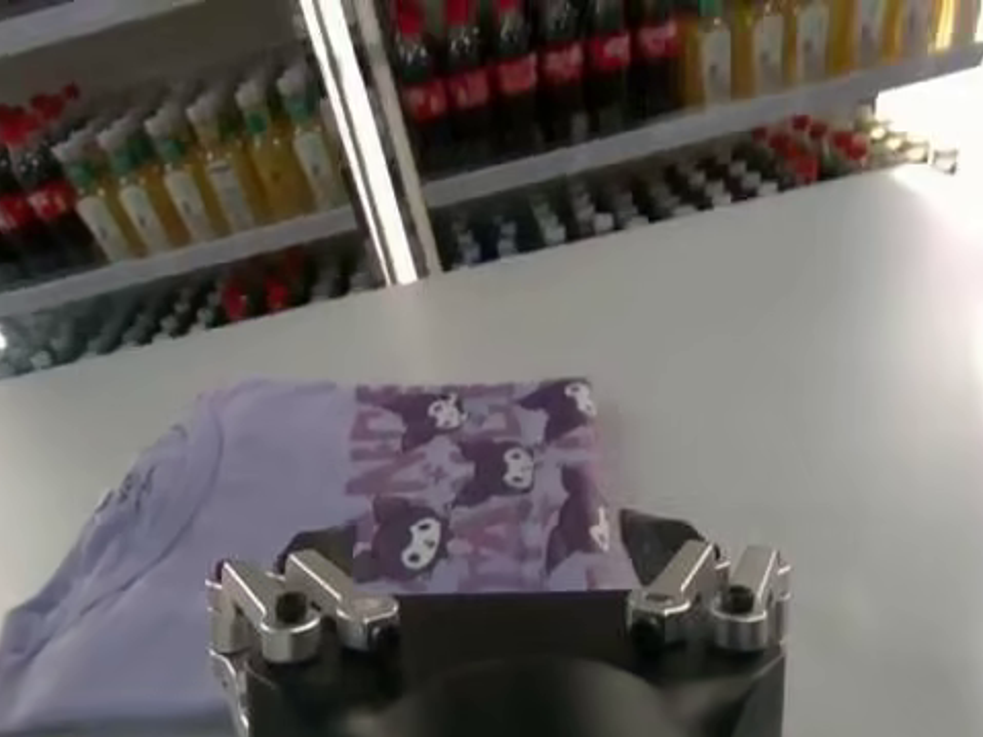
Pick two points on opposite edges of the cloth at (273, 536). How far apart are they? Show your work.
True span ≈ 32.4 cm
Endpoints: (5, 621), (594, 435)
Span in pixels = √((594 − 5)² + (621 − 435)²) = 618 px
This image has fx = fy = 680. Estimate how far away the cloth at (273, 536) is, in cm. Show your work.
Distance = focal length × true span ÷ span in pixels = 680 × 32.4 ÷ 618 = 35.7 cm
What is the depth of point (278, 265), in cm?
125.2
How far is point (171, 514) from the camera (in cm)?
39.2
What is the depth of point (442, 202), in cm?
104.3
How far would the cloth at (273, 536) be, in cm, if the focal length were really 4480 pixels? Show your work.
Distance = focal length × true span ÷ span in pixels = 4480 × 32.4 ÷ 618 = 234.9 cm
